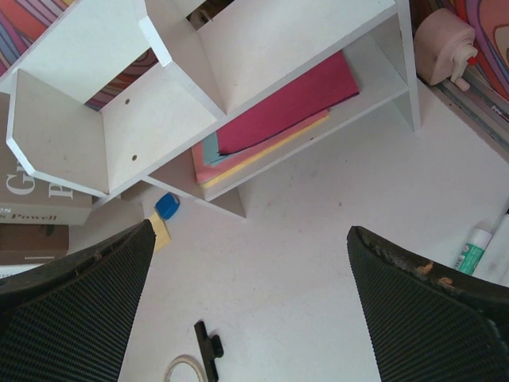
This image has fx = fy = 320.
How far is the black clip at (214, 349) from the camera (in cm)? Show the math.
True size ≈ 3.9 cm
Edge pixels: (201, 353), (222, 347)
Size in pixels = √((222 - 201)² + (353 - 347)²) = 22 px
Distance = focal length · true size / size in pixels = 320 · 3.9 / 22 = 56.7 cm
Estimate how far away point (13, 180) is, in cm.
33.5
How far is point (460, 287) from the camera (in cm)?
7.6
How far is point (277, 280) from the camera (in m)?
0.52
